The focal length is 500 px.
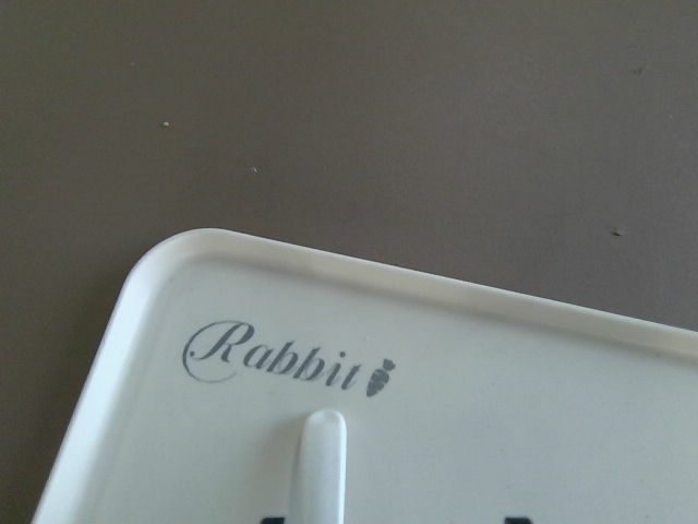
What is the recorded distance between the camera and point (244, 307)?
219 millimetres

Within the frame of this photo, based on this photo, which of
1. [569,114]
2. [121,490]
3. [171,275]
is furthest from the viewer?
[569,114]

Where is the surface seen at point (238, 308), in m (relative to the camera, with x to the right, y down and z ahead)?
(-0.049, 0.021, 0.218)

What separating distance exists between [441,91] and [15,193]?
8.41 inches

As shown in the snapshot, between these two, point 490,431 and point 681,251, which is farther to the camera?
point 681,251

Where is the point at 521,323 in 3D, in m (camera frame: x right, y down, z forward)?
(0.073, 0.027, 0.215)

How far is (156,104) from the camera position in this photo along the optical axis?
0.838 ft

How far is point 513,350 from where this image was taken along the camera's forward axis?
8.36 inches

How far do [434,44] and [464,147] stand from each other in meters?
0.064

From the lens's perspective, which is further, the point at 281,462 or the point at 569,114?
the point at 569,114

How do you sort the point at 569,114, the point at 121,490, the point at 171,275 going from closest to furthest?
the point at 121,490 → the point at 171,275 → the point at 569,114

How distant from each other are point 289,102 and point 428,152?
0.075 meters

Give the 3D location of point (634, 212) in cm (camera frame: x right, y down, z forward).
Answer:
(13.3, -2.2, 23.6)

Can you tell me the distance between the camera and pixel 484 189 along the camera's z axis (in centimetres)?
24.0

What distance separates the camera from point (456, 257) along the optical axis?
229 millimetres

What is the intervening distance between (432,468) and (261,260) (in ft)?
0.365

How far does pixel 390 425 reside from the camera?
0.667ft

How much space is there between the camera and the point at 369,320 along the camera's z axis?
0.712ft

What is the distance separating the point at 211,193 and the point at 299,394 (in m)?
0.103

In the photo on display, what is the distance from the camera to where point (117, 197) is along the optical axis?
23.9 cm

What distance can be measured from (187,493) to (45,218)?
0.141 meters

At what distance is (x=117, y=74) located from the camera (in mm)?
261

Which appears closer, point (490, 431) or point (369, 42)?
point (490, 431)
